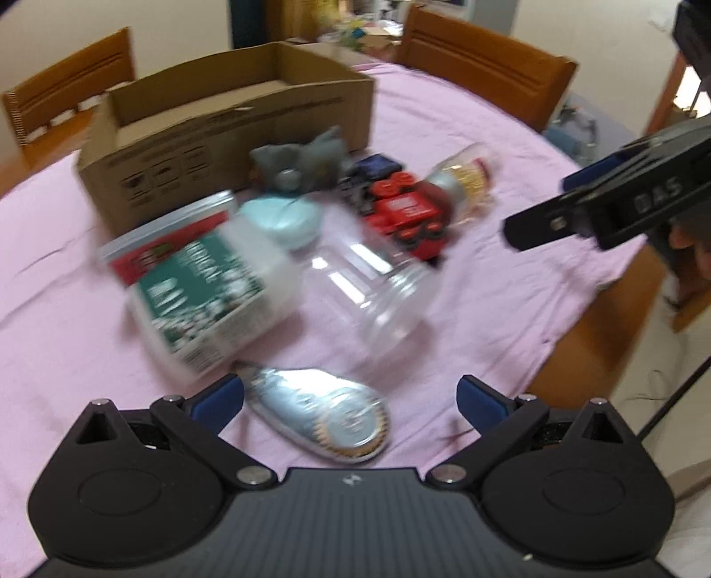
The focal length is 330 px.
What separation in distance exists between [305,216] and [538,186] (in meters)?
0.257

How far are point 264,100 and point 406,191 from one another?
0.126 metres

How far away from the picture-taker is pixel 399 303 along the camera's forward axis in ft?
0.506

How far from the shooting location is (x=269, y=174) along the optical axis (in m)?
0.218

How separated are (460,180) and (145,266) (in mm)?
222

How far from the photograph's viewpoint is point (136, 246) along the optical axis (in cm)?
15.6

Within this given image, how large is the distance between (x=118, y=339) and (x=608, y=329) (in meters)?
0.357

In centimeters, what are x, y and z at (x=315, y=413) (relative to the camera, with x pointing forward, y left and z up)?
(15.6, 1.8, -5.6)

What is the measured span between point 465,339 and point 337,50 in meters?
0.693

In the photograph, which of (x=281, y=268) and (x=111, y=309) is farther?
(x=111, y=309)

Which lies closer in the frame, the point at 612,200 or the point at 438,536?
the point at 438,536

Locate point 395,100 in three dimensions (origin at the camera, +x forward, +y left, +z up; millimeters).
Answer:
(385, -60, 268)

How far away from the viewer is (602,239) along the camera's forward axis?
89 mm

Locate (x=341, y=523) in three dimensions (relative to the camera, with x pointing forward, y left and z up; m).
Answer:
(0.046, 0.002, -0.038)

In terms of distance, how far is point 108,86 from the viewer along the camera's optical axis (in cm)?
54.0

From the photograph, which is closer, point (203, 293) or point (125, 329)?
point (203, 293)

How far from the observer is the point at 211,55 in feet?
1.052

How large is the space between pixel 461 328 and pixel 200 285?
152mm

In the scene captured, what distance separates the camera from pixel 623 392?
0.581 feet

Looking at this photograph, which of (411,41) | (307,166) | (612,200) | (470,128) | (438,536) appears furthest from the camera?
(411,41)

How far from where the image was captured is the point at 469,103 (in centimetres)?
41.1

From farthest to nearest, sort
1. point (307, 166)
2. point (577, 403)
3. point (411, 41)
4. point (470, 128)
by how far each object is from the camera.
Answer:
point (411, 41), point (470, 128), point (307, 166), point (577, 403)

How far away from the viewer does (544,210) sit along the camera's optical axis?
12.3cm
